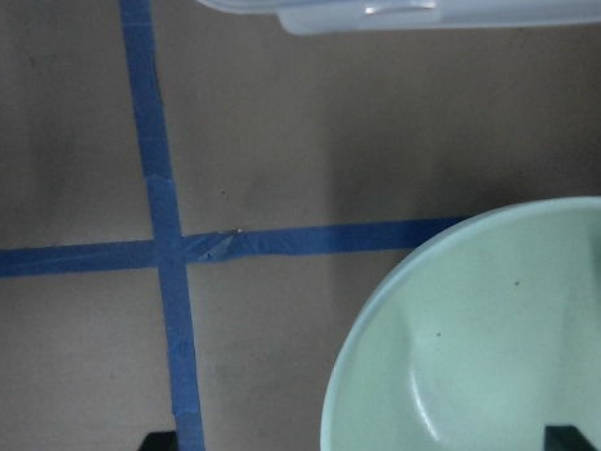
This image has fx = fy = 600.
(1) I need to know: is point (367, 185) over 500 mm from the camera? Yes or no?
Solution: No.
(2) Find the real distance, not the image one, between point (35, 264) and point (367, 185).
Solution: 12 cm.
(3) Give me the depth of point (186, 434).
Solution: 23 cm.
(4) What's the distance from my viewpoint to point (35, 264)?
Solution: 21 cm.
